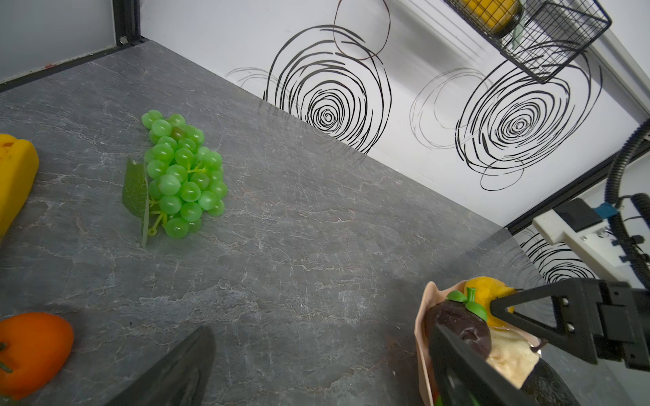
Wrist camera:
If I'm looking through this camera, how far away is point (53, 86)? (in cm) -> 27.3 cm
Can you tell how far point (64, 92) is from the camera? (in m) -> 0.273 m
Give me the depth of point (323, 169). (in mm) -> 451 mm
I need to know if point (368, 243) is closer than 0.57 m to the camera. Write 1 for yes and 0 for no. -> 1
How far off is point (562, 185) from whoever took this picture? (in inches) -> 28.1 in
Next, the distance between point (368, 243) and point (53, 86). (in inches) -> 17.8 in
